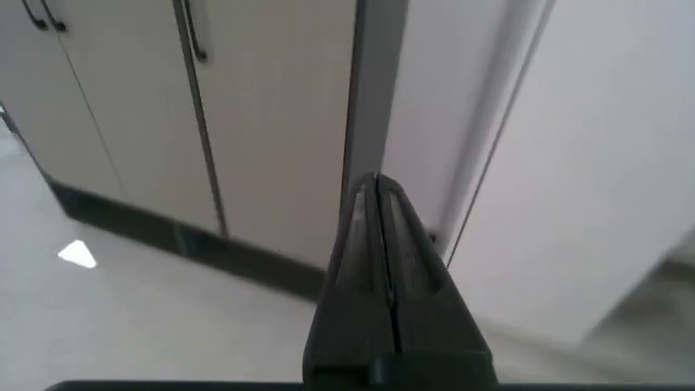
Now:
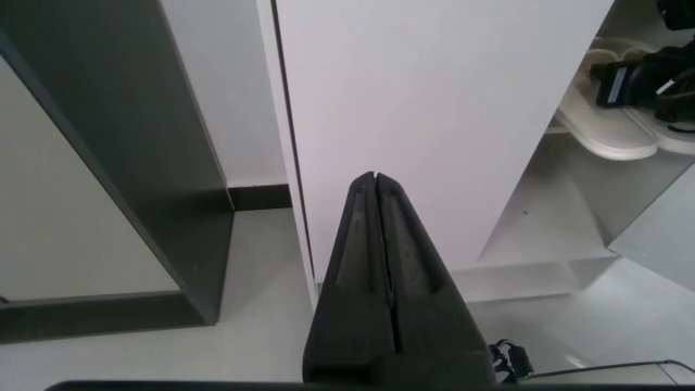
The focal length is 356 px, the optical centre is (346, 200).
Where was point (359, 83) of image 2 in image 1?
[547, 161]
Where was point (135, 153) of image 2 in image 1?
[360, 162]
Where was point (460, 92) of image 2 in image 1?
[621, 186]
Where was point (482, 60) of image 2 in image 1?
[647, 169]
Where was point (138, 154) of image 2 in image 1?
[361, 163]
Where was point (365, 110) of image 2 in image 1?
[542, 179]
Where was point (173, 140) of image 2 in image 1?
[373, 158]
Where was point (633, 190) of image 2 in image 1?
out of view
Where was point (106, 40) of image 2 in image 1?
[374, 89]
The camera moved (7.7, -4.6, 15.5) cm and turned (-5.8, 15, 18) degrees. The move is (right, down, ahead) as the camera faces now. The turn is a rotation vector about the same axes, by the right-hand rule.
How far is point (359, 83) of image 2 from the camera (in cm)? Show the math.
Same point in image 1: (547, 161)
Lens distortion: small
With the camera's turn undone = (547, 161) rotated by (5.8, -15, -18) degrees = (417, 88)
Shift in x = 417 - 359 = 58 px
Pixels from centre = 417 - 346 = 71 px
Depth = (focal length * move right - pixels from centre * move ahead) / shift = (356 * 7.7 - 71 * 15.5) / 58 = (2741.2 - 1100.5) / 58 = 1640.7 / 58 = 28.3 cm
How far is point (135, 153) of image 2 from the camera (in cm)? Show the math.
Same point in image 1: (360, 162)
Lens distortion: small
With the camera's turn undone = (360, 162) rotated by (5.8, -15, -18) degrees = (247, 136)
Shift in x = 247 - 135 = 112 px
Pixels from centre = 247 - 346 = -99 px
Depth = (focal length * move right - pixels from centre * move ahead) / shift = (356 * 7.7 - (-99) * 15.5) / 112 = (2741.2 - (-1534.5)) / 112 = 4275.7 / 112 = 38.2 cm
